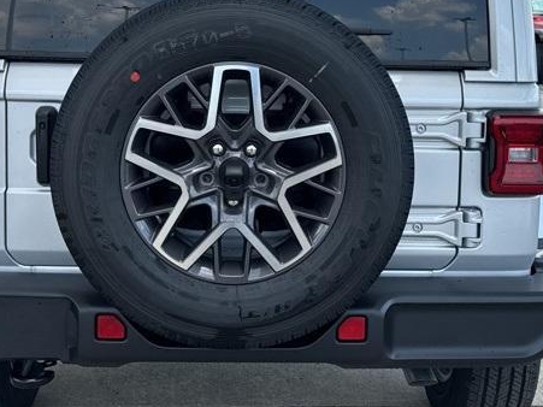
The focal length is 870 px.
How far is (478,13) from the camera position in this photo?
258 centimetres

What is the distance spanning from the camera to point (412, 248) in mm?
2612

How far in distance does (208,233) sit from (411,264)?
2.21 ft

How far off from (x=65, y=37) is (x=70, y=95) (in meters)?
0.36

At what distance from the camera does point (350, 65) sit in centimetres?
219

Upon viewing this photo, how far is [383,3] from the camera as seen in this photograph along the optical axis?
8.38ft

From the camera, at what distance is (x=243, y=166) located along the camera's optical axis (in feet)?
7.37

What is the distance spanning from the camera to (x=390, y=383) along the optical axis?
378 cm

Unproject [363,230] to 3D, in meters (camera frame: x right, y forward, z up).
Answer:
(0.24, 2.24, -0.07)

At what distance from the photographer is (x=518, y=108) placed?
253cm

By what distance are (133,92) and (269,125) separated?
0.38 metres

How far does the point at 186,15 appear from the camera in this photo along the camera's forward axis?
2.18 meters

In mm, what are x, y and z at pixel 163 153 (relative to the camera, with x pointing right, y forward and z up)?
(-295, 2365, 138)

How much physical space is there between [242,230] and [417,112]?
64 cm

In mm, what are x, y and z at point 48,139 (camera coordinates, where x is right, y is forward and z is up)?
(-631, 2457, 184)

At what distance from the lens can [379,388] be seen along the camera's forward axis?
12.2 feet

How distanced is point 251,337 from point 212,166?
1.49 ft

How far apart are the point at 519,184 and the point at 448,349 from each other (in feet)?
1.71
